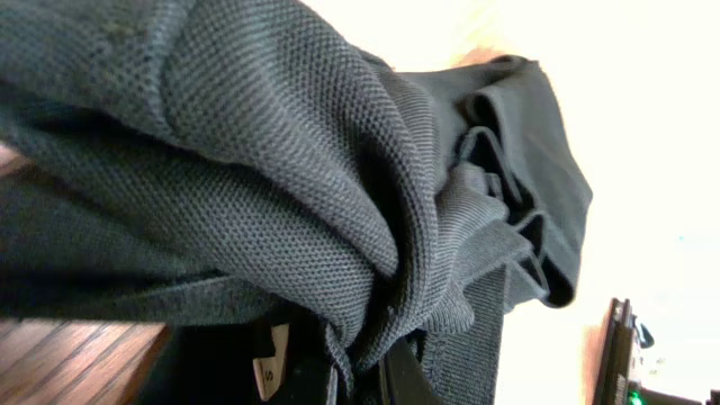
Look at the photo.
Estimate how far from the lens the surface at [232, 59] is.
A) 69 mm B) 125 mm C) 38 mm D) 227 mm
A
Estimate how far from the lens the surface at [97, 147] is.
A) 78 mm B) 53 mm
A
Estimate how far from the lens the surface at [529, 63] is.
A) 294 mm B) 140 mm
A
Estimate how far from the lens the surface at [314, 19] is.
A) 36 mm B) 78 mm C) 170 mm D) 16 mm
B
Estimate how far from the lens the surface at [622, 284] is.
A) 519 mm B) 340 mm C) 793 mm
A
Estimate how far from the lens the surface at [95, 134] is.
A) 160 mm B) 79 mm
B
